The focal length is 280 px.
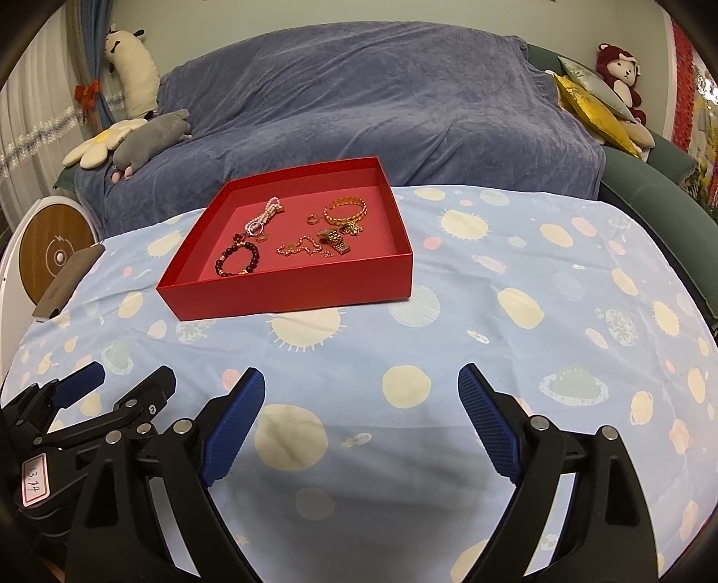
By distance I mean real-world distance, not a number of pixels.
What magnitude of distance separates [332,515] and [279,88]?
132.6 centimetres

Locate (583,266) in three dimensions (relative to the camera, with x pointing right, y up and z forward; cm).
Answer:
(27.6, 3.1, 25.8)

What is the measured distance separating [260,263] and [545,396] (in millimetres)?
312

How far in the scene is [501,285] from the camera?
0.245 m

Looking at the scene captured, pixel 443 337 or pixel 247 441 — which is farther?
pixel 443 337

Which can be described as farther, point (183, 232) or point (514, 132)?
point (514, 132)

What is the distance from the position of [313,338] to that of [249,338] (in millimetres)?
59

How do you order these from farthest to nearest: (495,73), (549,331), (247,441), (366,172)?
(495,73), (366,172), (549,331), (247,441)

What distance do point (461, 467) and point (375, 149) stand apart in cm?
79.5

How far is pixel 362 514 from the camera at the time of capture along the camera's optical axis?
0.418 feet

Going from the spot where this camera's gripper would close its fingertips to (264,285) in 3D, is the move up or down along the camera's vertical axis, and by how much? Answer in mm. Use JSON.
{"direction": "up", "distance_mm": 41}

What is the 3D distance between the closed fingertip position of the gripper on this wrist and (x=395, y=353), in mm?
87

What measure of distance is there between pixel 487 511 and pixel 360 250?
27.0cm

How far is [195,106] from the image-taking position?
102.6cm

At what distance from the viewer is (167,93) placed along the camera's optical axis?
3.228 feet

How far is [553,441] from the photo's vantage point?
0.177 ft

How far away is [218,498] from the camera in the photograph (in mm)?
131

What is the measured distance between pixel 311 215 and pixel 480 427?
339 mm

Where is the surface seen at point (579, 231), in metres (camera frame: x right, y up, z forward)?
(0.324, 0.088, 0.305)

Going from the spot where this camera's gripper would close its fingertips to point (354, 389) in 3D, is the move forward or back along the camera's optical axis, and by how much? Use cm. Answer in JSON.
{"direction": "forward", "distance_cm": 6.3}

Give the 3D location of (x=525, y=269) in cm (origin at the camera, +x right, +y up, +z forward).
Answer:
(18.1, 2.4, 26.1)

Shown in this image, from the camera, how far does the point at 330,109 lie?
90.5 centimetres

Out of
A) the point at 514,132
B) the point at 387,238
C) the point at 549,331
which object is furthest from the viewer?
the point at 514,132

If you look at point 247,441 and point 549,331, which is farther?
point 549,331

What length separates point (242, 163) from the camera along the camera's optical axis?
752 millimetres

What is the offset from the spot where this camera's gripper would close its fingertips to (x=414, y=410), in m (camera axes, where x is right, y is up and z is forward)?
(0.037, -0.045, 0.047)

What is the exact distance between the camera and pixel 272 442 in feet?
0.538
